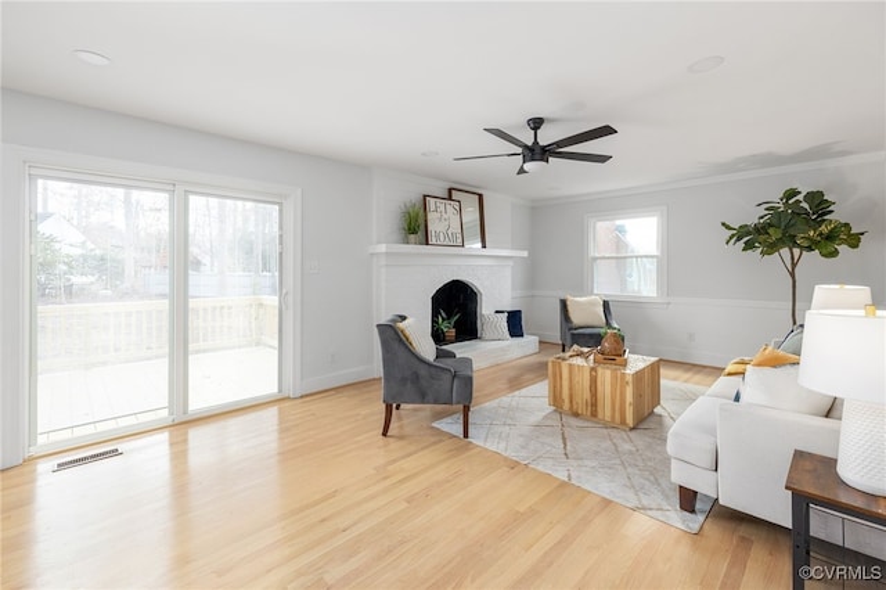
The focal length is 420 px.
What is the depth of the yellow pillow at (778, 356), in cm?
204.9
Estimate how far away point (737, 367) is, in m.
3.312
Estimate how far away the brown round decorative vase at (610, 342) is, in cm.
357.2
